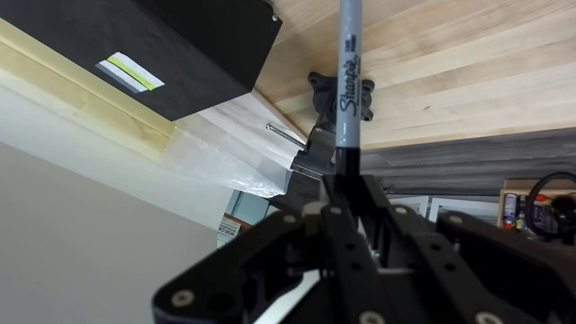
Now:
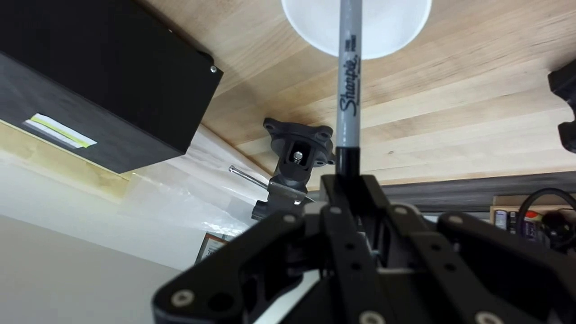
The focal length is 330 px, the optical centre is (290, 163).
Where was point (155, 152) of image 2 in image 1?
[220, 91]
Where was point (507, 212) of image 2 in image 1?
[517, 195]
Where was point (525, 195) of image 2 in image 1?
[536, 180]
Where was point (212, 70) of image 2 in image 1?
[274, 18]
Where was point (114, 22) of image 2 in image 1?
out of view
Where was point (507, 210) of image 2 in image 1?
[517, 194]
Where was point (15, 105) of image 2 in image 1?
[97, 44]
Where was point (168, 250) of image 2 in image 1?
[198, 207]
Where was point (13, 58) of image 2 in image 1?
out of view
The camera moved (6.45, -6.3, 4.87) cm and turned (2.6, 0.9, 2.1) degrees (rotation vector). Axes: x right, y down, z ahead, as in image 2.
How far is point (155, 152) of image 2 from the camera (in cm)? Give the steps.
Same point in image 1: (220, 91)
Lens distortion: small
With the camera's turn undone = (220, 91) rotated by (-2.6, -0.9, -2.1) degrees = (213, 109)
Parallax in x = 213 - 155 = 58 px
Pixels from centre = 213 - 290 = -77 px
Depth = (focal length * move right - pixels from centre * move ahead) / parallax = (330 * 6.45 - (-77) * 4.87) / 58 = (2128.5 - (-374.99)) / 58 = 2503.49 / 58 = 43.2 cm
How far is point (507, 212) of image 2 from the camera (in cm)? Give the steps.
Same point in image 1: (517, 195)
Lens distortion: small
With the camera's turn undone = (517, 195) rotated by (-2.6, -0.9, -2.1) degrees = (512, 202)
Parallax in y = 202 - 212 = -10 px
Pixels from centre = 202 - 163 = 39 px
Depth = (focal length * move down - pixels from centre * move ahead) / parallax = (330 * (-6.3) - 39 * 4.87) / (-10) = (-2079 - 189.93) / (-10) = -2268.93 / (-10) = 226.9 cm
